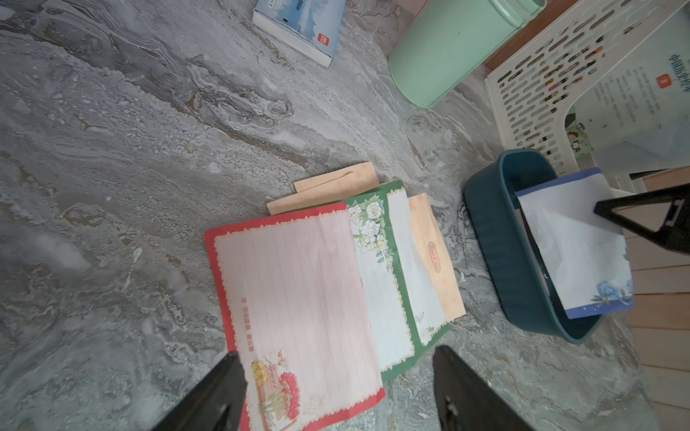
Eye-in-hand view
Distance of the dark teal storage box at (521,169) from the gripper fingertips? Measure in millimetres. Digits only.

424

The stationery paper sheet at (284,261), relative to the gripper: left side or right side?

left

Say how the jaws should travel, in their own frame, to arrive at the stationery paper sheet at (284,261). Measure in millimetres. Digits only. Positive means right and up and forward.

[-49, -40, 114]

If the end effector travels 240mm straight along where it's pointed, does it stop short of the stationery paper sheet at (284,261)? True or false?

False.

